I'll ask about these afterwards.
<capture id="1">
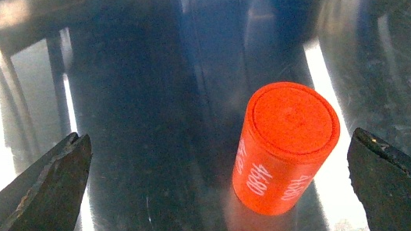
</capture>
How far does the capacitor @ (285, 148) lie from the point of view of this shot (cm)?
15.1
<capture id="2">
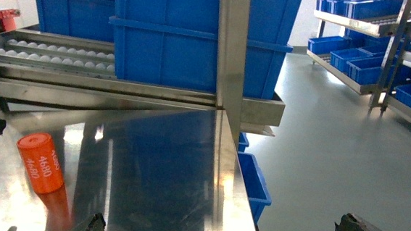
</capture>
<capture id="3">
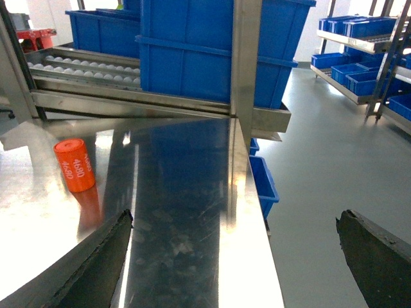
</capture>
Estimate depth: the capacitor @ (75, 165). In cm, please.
42.1
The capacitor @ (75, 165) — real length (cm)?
9.3
